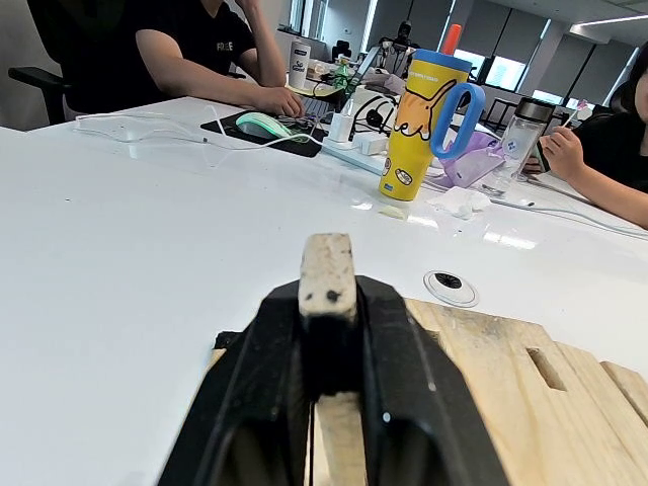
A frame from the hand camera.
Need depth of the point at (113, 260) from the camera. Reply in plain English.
From where the picture was taken, the point at (113, 260) is about 9.3 in away.
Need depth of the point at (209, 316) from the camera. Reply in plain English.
From where the picture was taken, the point at (209, 316) is about 8.4 in away.
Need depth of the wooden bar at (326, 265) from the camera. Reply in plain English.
From where the picture was taken, the wooden bar at (326, 265) is about 3.0 in away.
